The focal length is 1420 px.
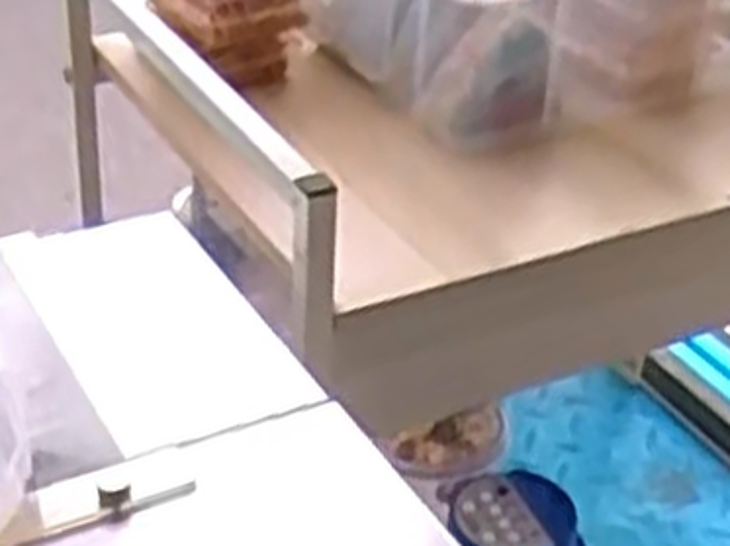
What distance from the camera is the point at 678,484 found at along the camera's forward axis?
3.659ft

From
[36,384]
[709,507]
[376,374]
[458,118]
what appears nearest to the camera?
[36,384]

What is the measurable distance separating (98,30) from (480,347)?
1.038 ft

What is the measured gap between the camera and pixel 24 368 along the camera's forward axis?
0.629 metres

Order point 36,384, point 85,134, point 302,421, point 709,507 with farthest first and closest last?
point 709,507 → point 85,134 → point 36,384 → point 302,421

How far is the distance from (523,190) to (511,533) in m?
0.190

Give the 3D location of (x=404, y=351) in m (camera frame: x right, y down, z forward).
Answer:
(0.019, 0.039, 0.704)

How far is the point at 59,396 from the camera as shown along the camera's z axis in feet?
2.035

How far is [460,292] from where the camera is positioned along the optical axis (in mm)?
691

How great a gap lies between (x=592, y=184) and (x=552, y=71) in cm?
6.7

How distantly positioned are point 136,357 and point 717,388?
54.1cm

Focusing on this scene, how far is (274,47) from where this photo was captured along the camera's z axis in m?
0.830

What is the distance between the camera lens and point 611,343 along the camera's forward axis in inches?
29.70

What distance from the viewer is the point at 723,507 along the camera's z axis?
108.0 centimetres

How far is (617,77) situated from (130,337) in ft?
1.093

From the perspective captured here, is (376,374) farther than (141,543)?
Yes

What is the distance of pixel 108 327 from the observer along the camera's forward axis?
0.684 m

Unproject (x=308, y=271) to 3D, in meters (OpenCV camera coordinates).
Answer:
(-0.026, -0.001, 0.653)

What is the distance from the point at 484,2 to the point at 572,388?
0.498m

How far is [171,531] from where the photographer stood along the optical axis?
1.641 ft

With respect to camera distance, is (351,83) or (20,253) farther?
(351,83)

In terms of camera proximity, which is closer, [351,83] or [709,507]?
[351,83]

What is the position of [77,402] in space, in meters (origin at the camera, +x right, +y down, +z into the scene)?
(-0.127, 0.057, 0.623)
